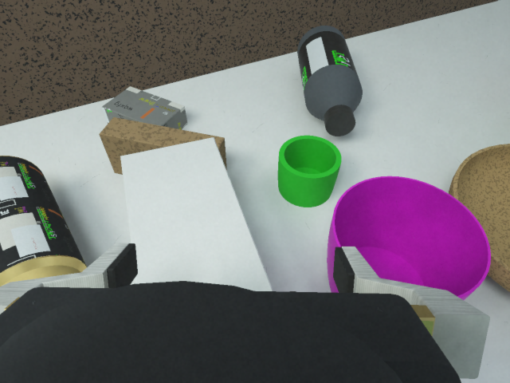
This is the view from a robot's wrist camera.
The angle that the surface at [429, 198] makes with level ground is 88 deg.
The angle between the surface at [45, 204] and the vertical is 34 deg.
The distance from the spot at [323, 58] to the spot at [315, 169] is 128 millimetres.
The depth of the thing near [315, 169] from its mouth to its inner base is 36 millimetres.
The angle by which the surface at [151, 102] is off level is 0 deg.
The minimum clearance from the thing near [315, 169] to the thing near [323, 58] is 33 millimetres.
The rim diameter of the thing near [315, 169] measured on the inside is 46 millimetres.
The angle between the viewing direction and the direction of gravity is 41 deg.
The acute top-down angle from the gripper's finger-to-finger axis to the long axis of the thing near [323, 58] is 88 deg.
